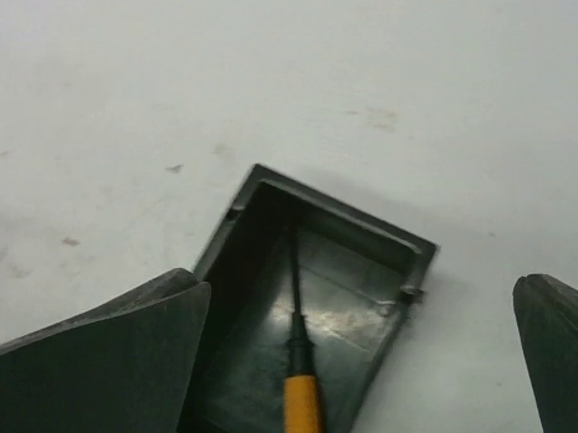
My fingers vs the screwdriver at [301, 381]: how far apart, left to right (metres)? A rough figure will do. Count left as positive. 0.04
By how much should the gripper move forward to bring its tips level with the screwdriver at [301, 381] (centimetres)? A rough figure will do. 6
